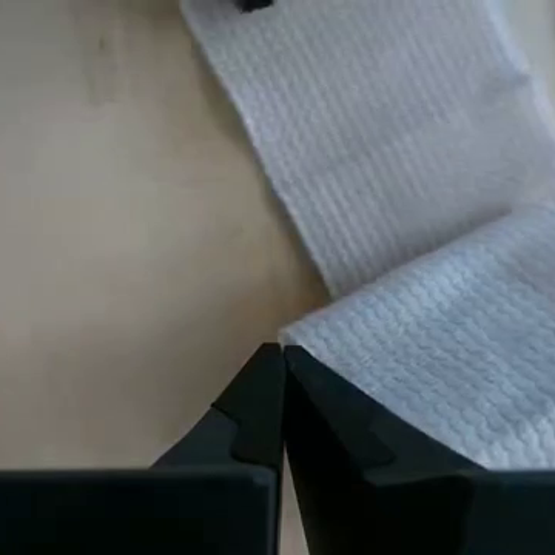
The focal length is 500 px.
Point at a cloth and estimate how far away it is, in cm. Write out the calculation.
Location: (380, 87)
Edges: (268, 175), (512, 48)
Span in pixels = √((512 − 268)² + (175 − 48)²) = 275 px
Real span ≈ 7.5 cm
Depth = focal length × real span ÷ span in pixels = 500 × 7.5 ÷ 275 = 13.6 cm
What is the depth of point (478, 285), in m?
0.120
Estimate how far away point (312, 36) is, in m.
0.131
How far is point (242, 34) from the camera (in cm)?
13.1
